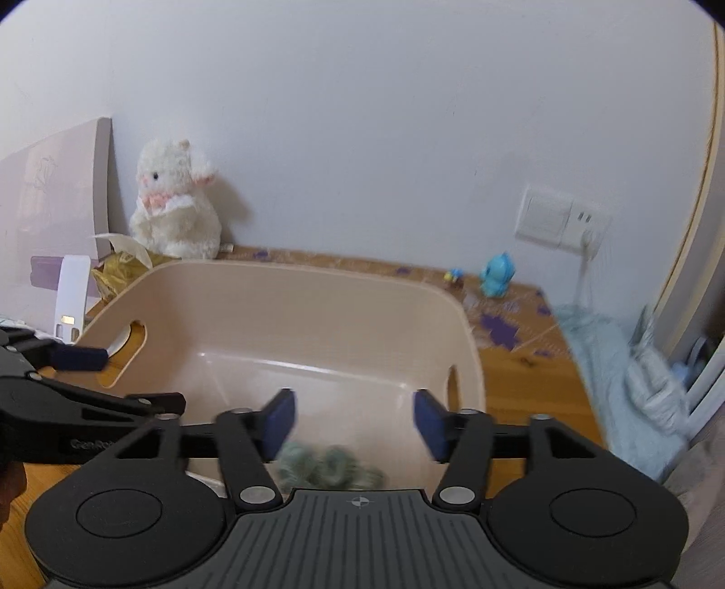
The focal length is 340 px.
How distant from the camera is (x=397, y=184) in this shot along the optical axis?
500mm

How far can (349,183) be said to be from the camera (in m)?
0.510

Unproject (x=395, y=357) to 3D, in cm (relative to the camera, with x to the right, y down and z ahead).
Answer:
(3.4, 3.8, 33.2)

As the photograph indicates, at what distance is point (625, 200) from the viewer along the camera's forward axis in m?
0.434

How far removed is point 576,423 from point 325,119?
21.17 inches

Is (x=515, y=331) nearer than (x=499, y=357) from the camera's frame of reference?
No

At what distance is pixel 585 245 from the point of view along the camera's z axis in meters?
0.491

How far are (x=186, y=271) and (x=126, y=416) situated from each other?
219mm

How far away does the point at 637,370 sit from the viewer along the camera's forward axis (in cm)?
43.9

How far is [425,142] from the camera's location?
455 millimetres

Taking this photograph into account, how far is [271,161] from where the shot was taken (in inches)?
19.70

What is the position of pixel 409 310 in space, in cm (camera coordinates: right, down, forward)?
(4.3, -0.8, 30.4)

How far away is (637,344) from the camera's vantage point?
0.532 meters

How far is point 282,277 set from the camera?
30.3 centimetres

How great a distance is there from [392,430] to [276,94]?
499 mm

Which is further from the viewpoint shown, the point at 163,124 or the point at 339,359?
the point at 163,124

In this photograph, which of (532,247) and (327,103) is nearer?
(327,103)

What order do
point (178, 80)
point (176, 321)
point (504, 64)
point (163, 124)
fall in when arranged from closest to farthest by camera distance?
point (176, 321)
point (504, 64)
point (178, 80)
point (163, 124)

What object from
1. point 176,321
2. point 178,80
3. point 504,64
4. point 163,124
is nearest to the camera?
point 176,321

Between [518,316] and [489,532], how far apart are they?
48.2cm

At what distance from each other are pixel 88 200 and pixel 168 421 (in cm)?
68.3

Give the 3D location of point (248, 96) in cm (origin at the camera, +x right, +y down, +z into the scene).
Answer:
(-18.1, -35.7, 43.5)

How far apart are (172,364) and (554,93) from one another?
0.638m
